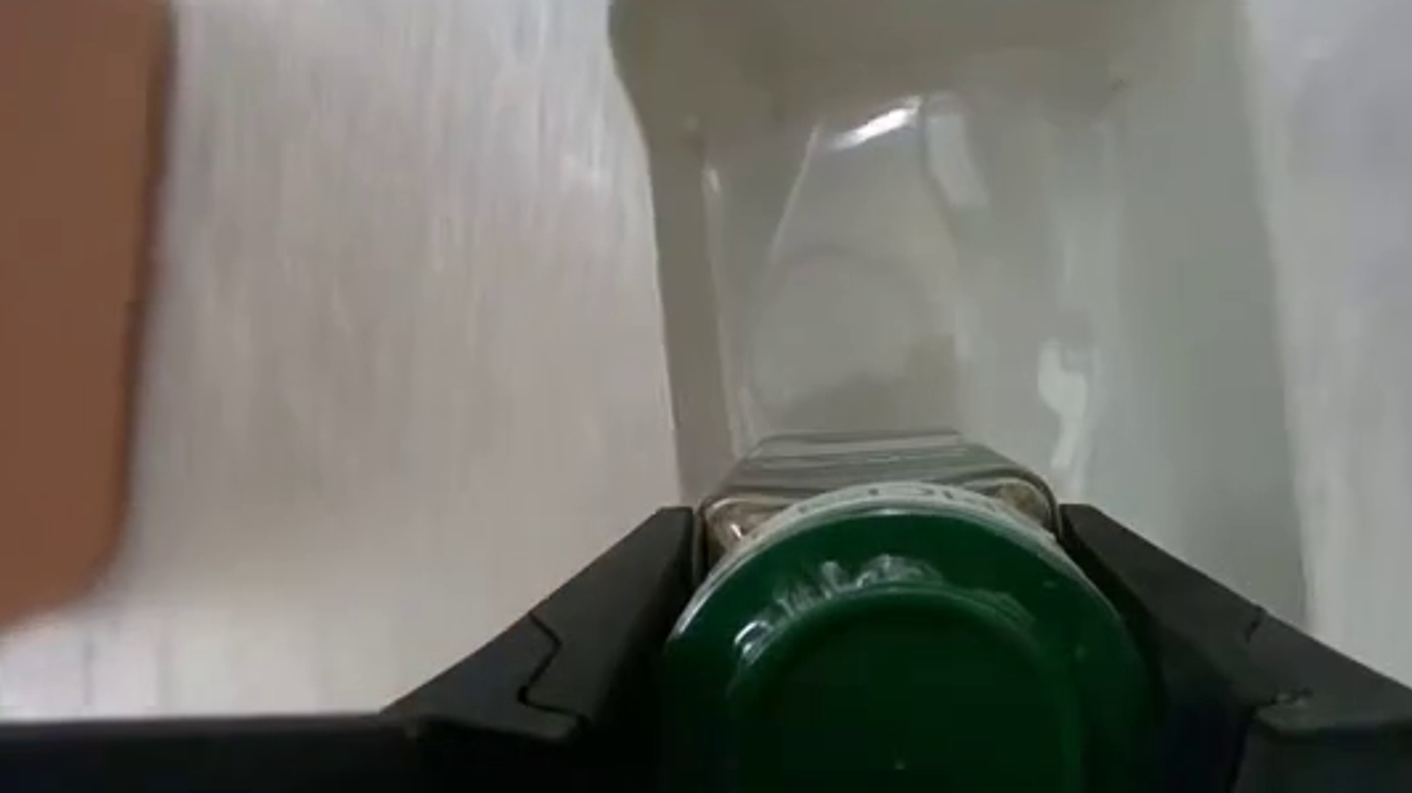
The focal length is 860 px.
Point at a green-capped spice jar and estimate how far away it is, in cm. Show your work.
Pixel: (903, 685)
Edge pixels: (664, 655), (1137, 655)
Span in the image = 1137 - 664 = 473 px
Real span: about 3.9 cm
Distance from the camera = focal length * real span / span in the image = 860 * 3.9 / 473 = 7.1 cm
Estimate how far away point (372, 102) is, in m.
0.282
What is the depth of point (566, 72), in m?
0.275
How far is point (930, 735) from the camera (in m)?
0.068
